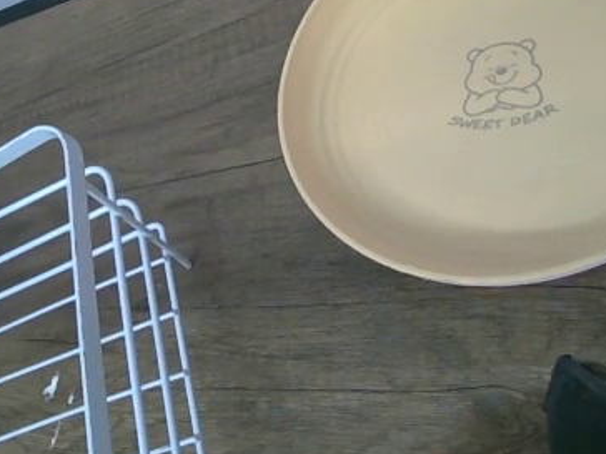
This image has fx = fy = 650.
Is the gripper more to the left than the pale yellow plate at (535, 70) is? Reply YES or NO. YES
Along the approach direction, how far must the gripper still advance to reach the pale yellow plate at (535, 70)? About 208 mm, forward only.
